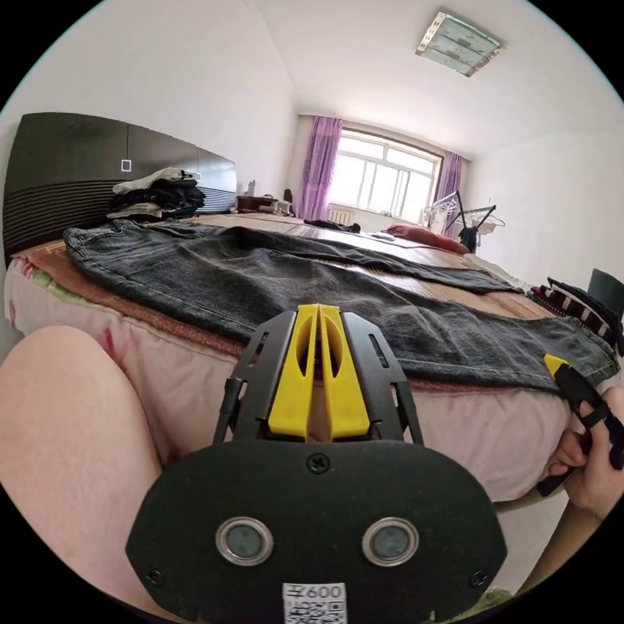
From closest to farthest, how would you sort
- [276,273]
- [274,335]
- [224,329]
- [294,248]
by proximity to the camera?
[274,335] → [224,329] → [276,273] → [294,248]

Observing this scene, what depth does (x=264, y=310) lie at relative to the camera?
22.6cm

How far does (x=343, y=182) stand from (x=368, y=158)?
0.817 m

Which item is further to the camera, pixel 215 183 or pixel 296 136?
pixel 296 136

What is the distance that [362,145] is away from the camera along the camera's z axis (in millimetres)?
3628

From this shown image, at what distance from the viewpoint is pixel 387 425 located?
0.203 feet

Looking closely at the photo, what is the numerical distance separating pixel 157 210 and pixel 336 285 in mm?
999

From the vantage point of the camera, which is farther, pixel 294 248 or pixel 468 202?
pixel 468 202

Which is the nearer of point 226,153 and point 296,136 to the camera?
point 226,153

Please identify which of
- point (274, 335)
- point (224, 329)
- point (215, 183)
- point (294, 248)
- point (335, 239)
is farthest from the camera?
point (215, 183)

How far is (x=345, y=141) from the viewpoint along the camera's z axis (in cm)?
362.6

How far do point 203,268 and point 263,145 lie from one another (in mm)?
3546

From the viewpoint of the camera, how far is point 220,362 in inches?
6.53

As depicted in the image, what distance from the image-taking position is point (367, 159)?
376.1 cm

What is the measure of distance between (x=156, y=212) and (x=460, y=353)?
1.210 m

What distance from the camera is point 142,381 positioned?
14.4cm

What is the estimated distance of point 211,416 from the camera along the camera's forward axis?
14.2cm

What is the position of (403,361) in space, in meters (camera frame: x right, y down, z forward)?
(0.093, 0.050, 0.193)

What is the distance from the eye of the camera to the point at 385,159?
3.703 metres

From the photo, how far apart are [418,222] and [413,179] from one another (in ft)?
3.364

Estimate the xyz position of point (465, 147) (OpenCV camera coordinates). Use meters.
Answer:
(3.276, -3.492, 2.778)

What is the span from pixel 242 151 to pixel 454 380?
322.4 cm

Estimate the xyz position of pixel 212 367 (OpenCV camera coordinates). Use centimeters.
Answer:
(-8.6, 4.7, 16.2)
